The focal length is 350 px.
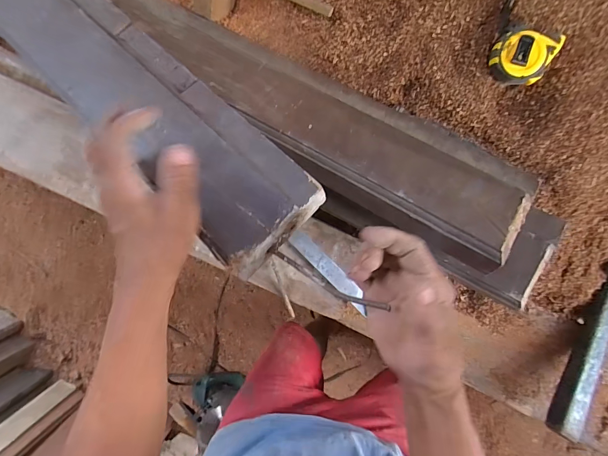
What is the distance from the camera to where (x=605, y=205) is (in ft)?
1.641

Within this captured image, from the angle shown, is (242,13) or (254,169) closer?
(254,169)

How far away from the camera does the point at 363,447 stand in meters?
0.531

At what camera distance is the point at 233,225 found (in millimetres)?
354

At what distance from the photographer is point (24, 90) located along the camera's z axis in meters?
0.568

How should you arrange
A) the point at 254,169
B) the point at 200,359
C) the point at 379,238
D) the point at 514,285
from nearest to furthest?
the point at 379,238
the point at 254,169
the point at 514,285
the point at 200,359

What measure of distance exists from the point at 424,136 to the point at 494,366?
0.422m

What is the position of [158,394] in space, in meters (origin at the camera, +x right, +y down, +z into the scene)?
(-0.135, 0.155, 0.333)

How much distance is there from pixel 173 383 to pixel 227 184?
117.2 cm

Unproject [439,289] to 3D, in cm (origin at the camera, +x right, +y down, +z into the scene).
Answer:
(11.1, 5.0, 28.1)

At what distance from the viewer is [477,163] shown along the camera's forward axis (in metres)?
0.417

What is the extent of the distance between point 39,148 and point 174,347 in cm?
90.6

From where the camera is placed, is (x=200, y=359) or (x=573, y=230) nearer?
(x=573, y=230)

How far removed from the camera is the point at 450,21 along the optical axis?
1.469 feet

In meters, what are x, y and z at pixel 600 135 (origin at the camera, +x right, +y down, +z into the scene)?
(0.393, -0.122, 0.447)

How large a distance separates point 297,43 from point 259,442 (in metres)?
0.606

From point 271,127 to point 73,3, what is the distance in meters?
0.300

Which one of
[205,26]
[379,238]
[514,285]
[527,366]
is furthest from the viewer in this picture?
[527,366]

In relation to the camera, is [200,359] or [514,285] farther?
[200,359]

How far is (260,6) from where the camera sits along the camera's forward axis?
52.9 centimetres

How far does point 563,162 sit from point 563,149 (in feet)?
0.060

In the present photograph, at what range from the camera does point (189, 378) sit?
1295 mm

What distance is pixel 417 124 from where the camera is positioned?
443mm
